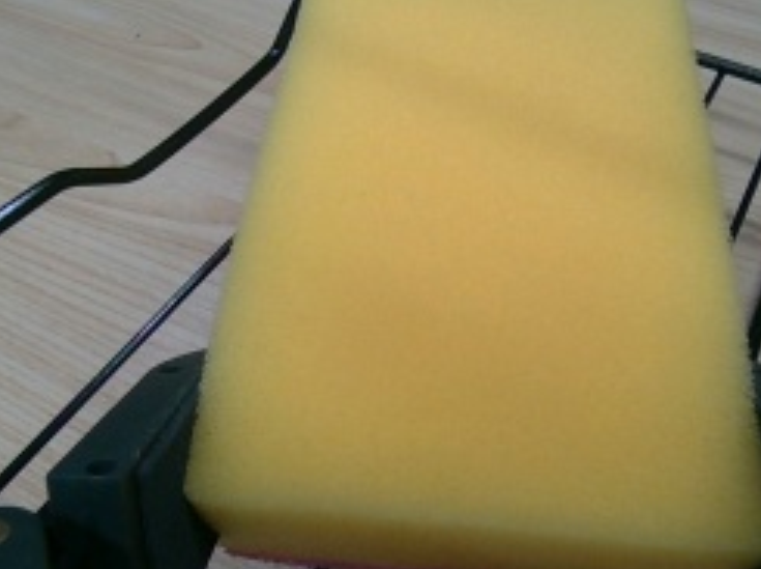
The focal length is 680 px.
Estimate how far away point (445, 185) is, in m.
0.090
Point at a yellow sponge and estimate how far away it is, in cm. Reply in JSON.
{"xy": [479, 424], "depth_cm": 7.6}
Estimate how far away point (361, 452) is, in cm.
7.5
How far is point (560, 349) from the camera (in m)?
0.080
